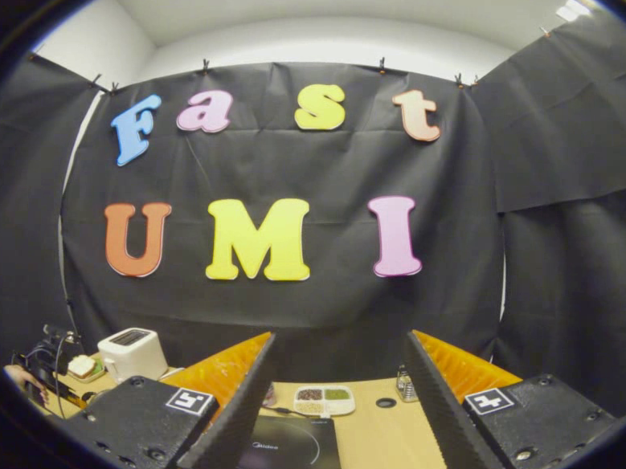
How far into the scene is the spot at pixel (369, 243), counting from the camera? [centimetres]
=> 85.4 cm
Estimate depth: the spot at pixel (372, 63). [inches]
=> 39.3 in
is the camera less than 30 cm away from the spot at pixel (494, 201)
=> no
